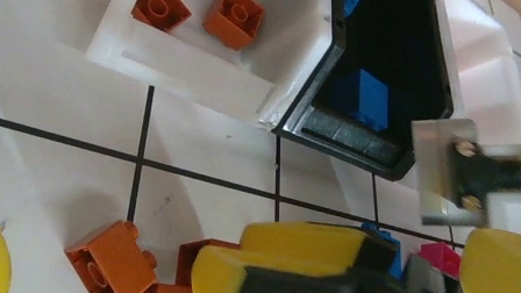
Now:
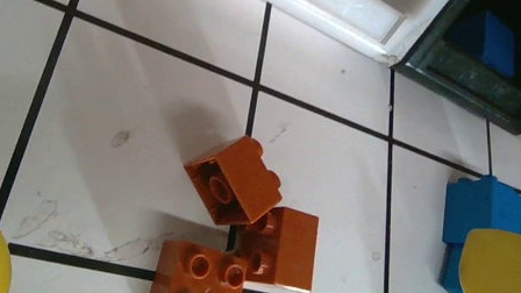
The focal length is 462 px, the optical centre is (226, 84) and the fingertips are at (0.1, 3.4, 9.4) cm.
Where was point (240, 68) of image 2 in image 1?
[123, 145]
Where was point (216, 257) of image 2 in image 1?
out of view
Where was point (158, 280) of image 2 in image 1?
out of view
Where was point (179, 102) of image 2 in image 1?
[60, 187]
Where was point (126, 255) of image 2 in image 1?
out of view
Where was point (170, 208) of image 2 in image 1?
out of view
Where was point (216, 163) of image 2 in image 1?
[89, 251]
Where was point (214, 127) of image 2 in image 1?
[97, 208]
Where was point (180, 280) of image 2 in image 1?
out of view
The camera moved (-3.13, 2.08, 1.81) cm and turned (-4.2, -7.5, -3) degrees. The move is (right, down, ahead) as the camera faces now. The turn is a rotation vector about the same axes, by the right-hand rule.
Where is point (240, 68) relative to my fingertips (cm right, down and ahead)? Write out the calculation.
Match in image 1: (123, 145)
Lens distortion: small
Without the rotation = (123, 145) rotated by (4.2, 7.5, 3) degrees = (183, 106)
Disparity in x = 183 - 240 = -57 px
Pixels from centre = 183 - 226 = -43 px
Depth = (focal length * move right - pixels from centre * move ahead) / disparity = (462 * (-3.13) - (-43) * 1.81) / (-57) = (-1446.06 - (-77.83)) / (-57) = -1368.23 / (-57) = 24.0 cm
Right of the camera = (x - centre x) * depth / focal length = (240 - 226) * 24.0 / 462 = 0.7 cm
Down from the camera = (y - centre y) * depth / focal length = (68 - 84) * 24.0 / 462 = -0.8 cm
Offset = (right, down, depth) - fingertips = (0.7, -0.8, 24.0) - (0.1, 3.4, 9.4) = (0.6, -4.2, 14.6) cm
Is that point where the fingertips would close? no
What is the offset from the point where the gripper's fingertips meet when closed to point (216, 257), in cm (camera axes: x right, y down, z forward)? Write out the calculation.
Match in image 1: out of view, so can't triangulate
Estimated depth ~ 18.3 cm
Right of the camera = (x - centre x) * depth / focal length = (216 - 226) * 18.3 / 462 = -0.4 cm
Down from the camera = (y - centre y) * depth / focal length = (257 - 84) * 18.3 / 462 = 6.9 cm
Offset = (right, down, depth) - fingertips = (-0.4, 6.9, 18.3) - (0.1, 3.4, 9.4) = (-0.5, 3.5, 8.9) cm
Is that point where the fingertips would close? no
